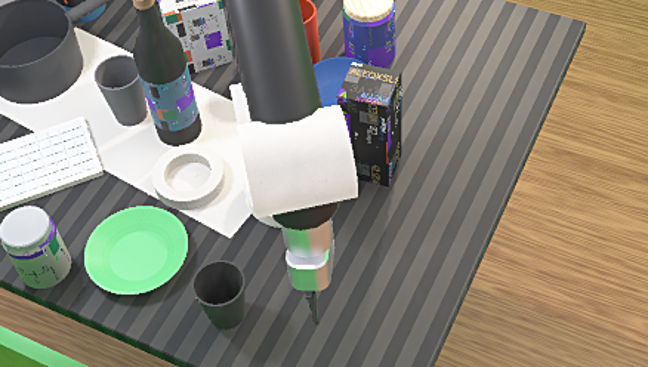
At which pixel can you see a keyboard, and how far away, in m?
(2, 176), 1.567 m

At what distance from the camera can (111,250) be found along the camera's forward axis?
1483 mm

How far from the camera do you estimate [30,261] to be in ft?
4.55

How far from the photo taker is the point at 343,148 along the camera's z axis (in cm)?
99.9

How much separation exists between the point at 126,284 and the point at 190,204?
16.2cm

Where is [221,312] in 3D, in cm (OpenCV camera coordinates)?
(-14.1, 17.7, 133.9)

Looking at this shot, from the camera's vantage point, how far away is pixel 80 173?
1564 mm

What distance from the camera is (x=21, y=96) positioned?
1668mm

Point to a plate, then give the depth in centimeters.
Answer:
(136, 250), 148.0 centimeters

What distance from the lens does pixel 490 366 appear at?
7.347 ft

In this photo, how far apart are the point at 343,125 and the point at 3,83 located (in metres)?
0.86

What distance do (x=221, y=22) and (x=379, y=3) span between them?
0.27 meters

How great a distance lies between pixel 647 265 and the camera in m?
2.37

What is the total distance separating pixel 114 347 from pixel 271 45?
1479mm

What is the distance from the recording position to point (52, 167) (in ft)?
5.16

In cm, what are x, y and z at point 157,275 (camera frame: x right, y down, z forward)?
(-24.7, 13.7, 144.5)

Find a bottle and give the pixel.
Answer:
[164,76]
